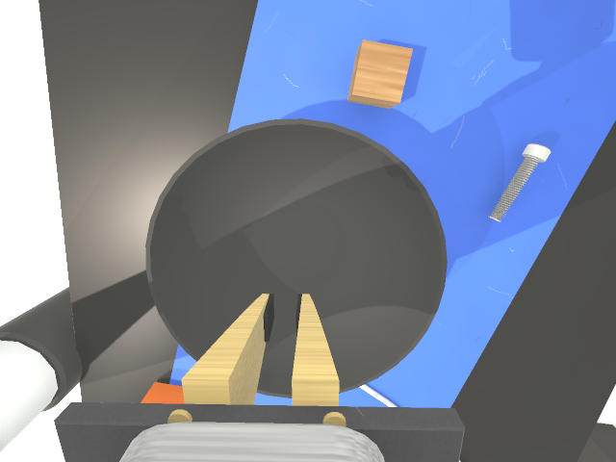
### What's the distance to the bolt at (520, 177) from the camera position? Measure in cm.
22.4 centimeters.

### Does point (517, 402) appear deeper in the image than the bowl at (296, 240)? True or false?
True.

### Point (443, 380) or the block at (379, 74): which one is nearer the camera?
The block at (379, 74).

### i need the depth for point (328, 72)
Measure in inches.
8.6 inches.

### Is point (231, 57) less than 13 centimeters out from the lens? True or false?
False.

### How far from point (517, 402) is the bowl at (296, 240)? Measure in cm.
27.3 centimeters.

